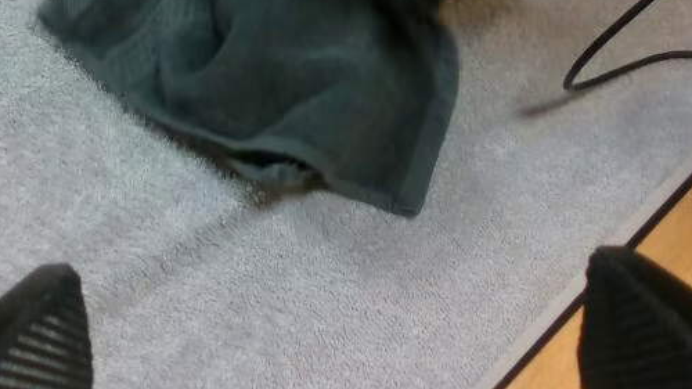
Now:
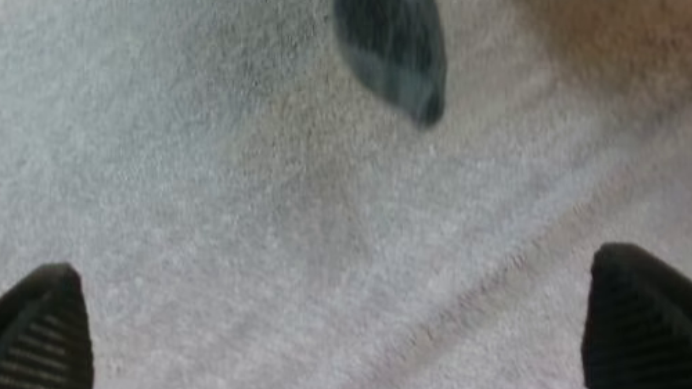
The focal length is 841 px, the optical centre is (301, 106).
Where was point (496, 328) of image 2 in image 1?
[229, 263]
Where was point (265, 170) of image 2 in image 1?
[2, 84]
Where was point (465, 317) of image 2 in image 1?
[200, 251]
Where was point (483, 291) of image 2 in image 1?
[221, 226]
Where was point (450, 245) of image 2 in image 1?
[194, 179]
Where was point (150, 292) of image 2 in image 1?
out of view
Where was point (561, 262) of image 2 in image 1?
[298, 202]
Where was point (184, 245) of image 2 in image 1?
out of view
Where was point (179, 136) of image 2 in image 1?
out of view
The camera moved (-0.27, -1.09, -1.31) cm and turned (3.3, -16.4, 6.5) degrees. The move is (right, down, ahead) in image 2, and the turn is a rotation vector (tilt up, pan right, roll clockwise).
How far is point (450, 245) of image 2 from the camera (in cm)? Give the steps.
Match in image 1: (194, 179)
Lens distortion: small
Corrected for the turn = (194, 179) rotated by (-3.3, 16.4, -6.5) degrees = (448, 227)
Disparity in y = 227 - 245 = -18 px
Pixels from centre = 227 - 106 = 121 px
Depth = (focal length * move down - pixels from centre * move ahead) / disparity = (841 * (-1.09) - 121 * (-1.31)) / (-18) = (-916.69 - (-158.51)) / (-18) = -758.18 / (-18) = 42.1 cm
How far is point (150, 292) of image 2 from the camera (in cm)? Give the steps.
Match in image 1: out of view, so can't triangulate
Estimated depth ~ 42.9 cm
